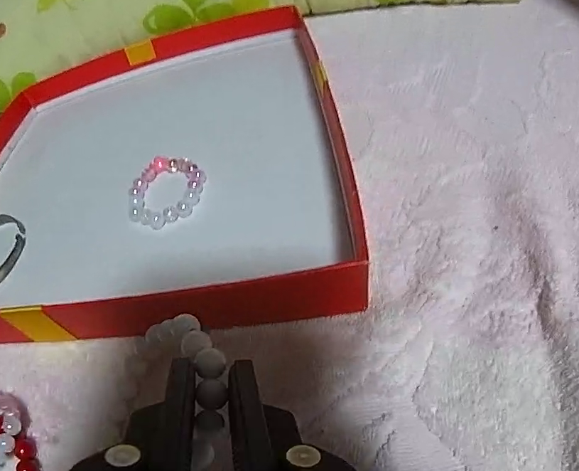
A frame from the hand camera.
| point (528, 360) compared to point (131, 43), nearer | Point (528, 360). |
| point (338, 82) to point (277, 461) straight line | 26.0 cm. |
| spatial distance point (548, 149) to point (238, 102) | 19.7 cm. |
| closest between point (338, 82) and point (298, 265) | Point (298, 265). |
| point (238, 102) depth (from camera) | 27.8 cm. |
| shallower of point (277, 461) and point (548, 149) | Point (277, 461). |
